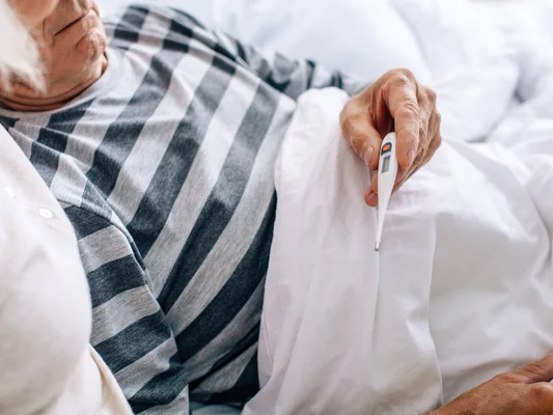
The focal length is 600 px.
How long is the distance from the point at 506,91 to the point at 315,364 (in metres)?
0.70

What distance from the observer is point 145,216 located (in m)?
0.81

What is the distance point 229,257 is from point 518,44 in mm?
787

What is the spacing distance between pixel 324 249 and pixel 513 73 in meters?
0.65

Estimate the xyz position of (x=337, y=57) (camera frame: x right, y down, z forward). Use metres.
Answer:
(0.13, -0.32, 1.27)

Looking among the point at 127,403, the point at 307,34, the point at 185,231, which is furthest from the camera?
the point at 307,34

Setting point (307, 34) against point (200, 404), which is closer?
point (200, 404)

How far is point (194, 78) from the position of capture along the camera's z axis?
97 cm

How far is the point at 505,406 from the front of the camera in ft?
2.31

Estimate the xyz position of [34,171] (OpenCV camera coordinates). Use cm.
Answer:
(-26, -4, 65)

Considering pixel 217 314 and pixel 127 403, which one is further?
pixel 217 314

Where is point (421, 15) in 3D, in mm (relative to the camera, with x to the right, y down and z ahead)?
(330, -437, 1356)

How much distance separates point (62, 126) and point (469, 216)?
57 centimetres

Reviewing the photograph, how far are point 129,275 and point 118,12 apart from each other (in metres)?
0.53

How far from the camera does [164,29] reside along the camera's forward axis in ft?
3.39

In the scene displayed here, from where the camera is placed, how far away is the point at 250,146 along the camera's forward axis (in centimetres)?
94

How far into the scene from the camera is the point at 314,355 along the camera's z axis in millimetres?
760

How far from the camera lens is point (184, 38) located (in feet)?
3.40

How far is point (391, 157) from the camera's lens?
71 centimetres

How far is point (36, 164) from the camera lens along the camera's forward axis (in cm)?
76

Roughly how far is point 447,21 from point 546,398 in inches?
35.1

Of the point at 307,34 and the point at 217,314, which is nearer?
the point at 217,314

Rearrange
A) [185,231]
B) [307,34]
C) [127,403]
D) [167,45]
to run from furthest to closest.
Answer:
[307,34] → [167,45] → [185,231] → [127,403]
